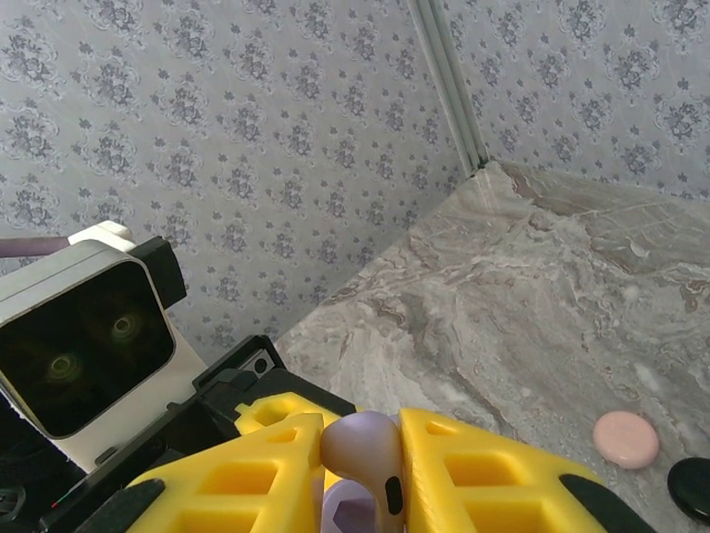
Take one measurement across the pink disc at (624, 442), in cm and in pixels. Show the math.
True size ≈ 4.7 cm
Opposite edges: (614, 462), (638, 415)
Size in the image = √((638 − 614)² + (462 − 415)²) = 53 px
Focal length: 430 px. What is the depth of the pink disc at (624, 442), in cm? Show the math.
Distance = focal length × true size ÷ size in the image = 430 × 4.7 ÷ 53 = 38.1 cm
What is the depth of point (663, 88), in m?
0.511
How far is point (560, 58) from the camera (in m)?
0.593
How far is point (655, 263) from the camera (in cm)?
50.8
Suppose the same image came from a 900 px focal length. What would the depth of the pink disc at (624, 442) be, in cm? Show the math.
Distance = focal length × true size ÷ size in the image = 900 × 4.7 ÷ 53 = 79.8 cm
